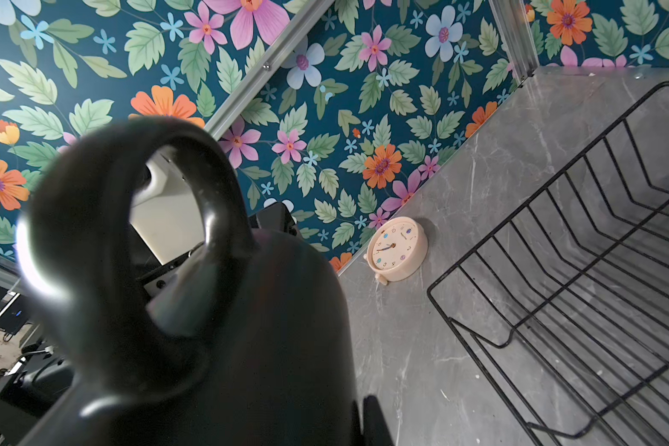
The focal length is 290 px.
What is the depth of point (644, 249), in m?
0.338
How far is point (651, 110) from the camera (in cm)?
41.8
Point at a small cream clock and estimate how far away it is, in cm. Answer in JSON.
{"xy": [398, 246], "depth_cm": 57.3}
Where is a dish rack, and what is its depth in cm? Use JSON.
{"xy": [594, 317], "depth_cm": 33.6}
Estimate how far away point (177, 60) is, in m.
0.487
